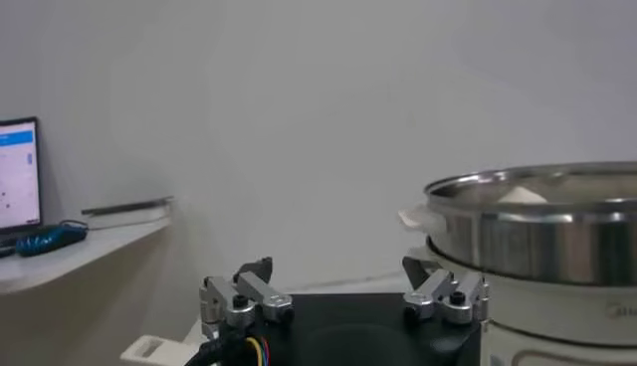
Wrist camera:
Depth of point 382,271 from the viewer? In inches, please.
29 inches
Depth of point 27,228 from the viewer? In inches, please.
25 inches
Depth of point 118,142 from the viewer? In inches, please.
27 inches
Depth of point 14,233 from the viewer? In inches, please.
25 inches
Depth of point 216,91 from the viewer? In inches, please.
26 inches
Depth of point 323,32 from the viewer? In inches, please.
26 inches
